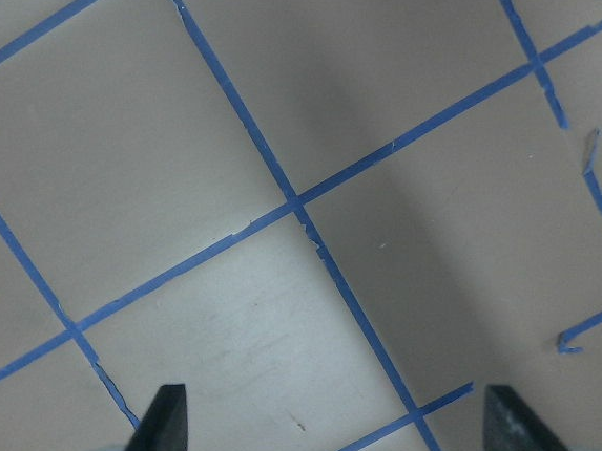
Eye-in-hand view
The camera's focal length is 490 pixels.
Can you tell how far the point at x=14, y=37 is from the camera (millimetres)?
Approximately 413 mm.
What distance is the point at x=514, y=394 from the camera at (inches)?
Approximately 5.4 in.
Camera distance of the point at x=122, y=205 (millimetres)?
Approximately 439 mm.
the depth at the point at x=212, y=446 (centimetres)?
Approximately 48.0 cm.
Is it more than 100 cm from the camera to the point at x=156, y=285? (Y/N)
N.
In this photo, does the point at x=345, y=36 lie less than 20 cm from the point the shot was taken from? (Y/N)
N.
